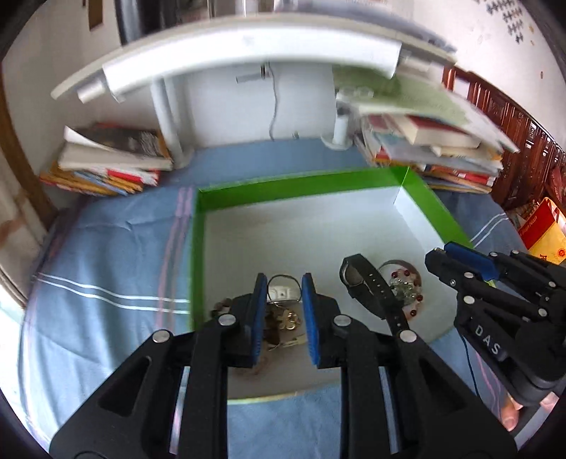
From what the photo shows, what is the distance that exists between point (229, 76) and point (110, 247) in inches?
14.87

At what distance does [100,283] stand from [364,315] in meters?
0.335

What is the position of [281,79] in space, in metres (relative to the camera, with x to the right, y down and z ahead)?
(-0.003, -0.296, 0.375)

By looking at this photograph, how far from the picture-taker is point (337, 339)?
0.072 meters

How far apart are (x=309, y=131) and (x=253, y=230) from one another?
0.322 metres

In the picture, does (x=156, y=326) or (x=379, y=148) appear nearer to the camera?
(x=156, y=326)

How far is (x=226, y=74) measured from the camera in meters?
0.346

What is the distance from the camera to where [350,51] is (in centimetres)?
12.3

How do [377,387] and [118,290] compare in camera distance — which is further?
[118,290]

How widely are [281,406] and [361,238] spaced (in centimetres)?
21.6

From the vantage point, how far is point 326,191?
0.260 meters

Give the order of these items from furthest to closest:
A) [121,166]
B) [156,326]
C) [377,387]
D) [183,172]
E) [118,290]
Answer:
[183,172], [121,166], [118,290], [156,326], [377,387]

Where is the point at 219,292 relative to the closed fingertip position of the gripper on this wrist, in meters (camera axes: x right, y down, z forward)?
(-0.065, 0.036, 0.081)

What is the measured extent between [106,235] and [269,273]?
281mm

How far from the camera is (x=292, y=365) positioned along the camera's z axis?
165mm

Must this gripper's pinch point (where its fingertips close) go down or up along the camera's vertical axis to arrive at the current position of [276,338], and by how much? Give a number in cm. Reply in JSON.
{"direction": "down", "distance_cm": 6.7}

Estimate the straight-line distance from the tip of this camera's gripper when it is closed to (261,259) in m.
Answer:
0.121

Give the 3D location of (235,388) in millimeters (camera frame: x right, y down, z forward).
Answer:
(-42, 145, 148)

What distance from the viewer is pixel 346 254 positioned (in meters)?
0.253

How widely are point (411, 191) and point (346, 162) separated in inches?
6.48

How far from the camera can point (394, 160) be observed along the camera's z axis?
0.261 m

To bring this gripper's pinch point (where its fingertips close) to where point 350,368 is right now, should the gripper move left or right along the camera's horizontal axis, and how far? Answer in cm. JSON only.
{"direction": "right", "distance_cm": 2.0}

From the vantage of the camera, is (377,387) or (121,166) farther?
(121,166)

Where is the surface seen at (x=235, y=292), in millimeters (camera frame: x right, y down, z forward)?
(-50, 73, 221)

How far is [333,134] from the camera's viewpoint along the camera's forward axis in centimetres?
46.0

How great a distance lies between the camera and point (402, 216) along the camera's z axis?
291mm

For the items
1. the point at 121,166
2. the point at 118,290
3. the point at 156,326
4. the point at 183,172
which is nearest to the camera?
the point at 156,326
